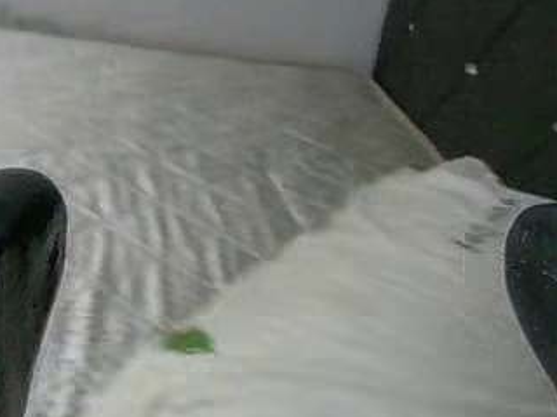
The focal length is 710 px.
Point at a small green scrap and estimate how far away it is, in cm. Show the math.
Position in the image: (190, 343)
Edge pixels: (162, 340), (213, 340)
Size in the image = 213 - 162 = 51 px
Physical size: about 4.0 cm
Depth = focal length * physical size / size in the image = 710 * 4.0 / 51 = 55.7 cm
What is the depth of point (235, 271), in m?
0.825
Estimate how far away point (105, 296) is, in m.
0.742
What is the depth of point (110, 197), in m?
0.920
